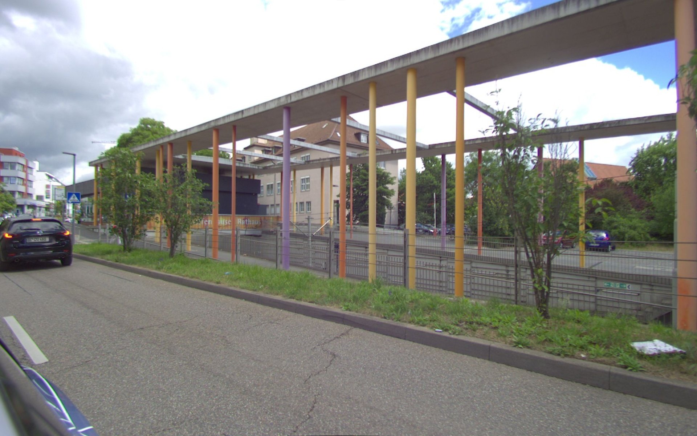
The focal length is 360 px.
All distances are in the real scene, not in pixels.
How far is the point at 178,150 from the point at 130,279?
52.2 feet

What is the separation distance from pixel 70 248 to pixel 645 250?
3531 centimetres

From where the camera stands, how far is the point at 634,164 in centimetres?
4017

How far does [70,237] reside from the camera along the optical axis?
11.8 m

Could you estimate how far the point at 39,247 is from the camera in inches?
431

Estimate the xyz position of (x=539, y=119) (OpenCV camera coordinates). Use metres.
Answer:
(2.52, -1.21, 4.65)

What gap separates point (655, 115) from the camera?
14.9m

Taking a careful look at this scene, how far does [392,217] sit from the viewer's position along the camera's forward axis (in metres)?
57.5

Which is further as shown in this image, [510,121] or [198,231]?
[198,231]

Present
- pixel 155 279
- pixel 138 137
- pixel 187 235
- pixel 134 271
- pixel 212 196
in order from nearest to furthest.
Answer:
pixel 155 279 → pixel 134 271 → pixel 187 235 → pixel 212 196 → pixel 138 137

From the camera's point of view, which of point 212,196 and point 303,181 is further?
point 303,181

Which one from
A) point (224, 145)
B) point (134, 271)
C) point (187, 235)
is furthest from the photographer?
point (224, 145)

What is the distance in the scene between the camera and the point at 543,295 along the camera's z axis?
17756mm

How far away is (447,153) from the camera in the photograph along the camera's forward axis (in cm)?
2285

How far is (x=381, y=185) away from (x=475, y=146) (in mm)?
19477

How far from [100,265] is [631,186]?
52702 millimetres

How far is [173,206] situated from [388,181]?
3038cm

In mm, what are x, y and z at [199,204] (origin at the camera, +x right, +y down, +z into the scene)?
(-4596, -400, 11617)

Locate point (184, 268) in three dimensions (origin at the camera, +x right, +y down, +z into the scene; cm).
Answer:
(-450, 143, 1029)

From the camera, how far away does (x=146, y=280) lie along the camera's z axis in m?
9.43

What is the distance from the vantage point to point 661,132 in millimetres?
16601

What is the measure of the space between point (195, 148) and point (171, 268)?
15075 mm

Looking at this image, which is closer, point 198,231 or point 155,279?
point 155,279
